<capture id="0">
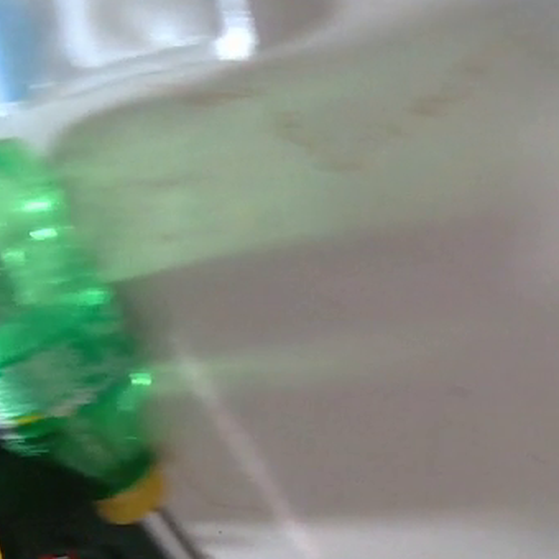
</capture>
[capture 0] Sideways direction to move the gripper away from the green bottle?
right
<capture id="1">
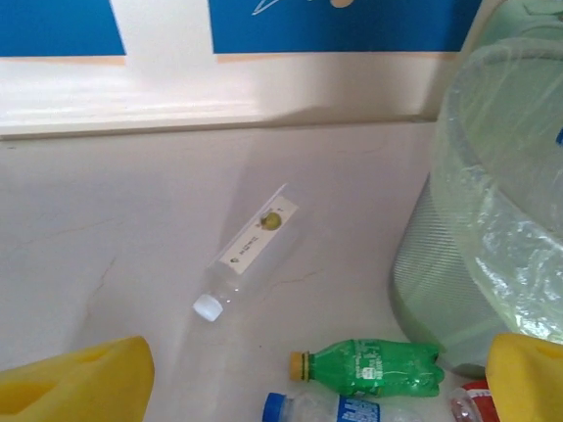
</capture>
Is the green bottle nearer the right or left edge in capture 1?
right
